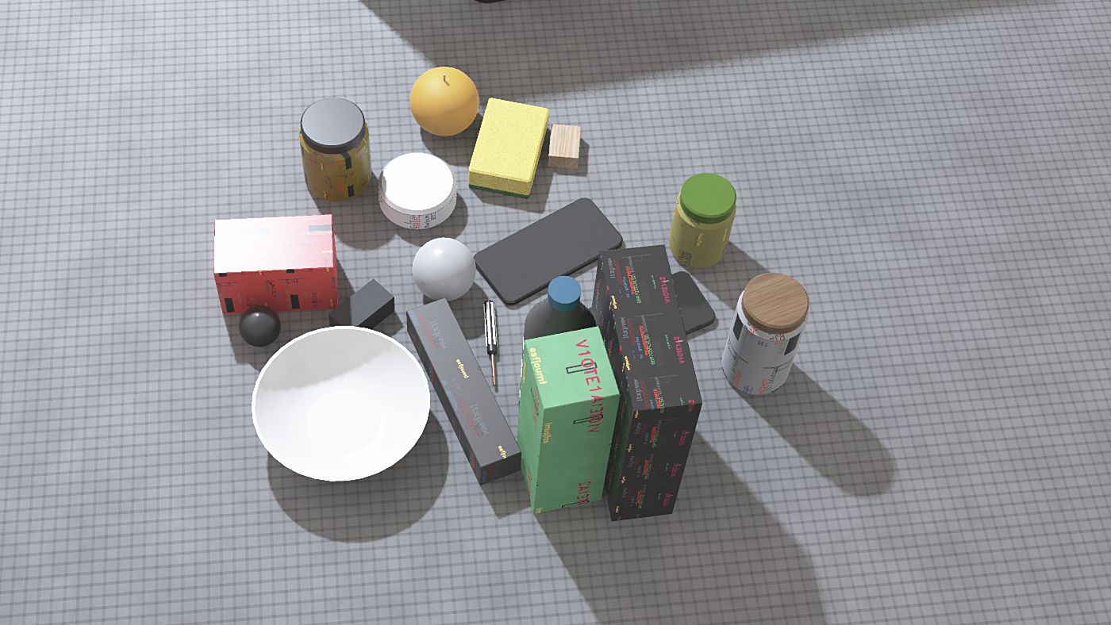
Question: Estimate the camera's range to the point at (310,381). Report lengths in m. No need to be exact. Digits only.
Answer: 1.6

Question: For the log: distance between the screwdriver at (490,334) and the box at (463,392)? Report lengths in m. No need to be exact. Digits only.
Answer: 0.1

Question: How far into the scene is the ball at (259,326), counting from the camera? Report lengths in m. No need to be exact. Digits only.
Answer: 1.6

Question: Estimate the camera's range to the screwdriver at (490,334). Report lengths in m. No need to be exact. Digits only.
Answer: 1.7

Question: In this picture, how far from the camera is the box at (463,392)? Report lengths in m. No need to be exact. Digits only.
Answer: 1.6

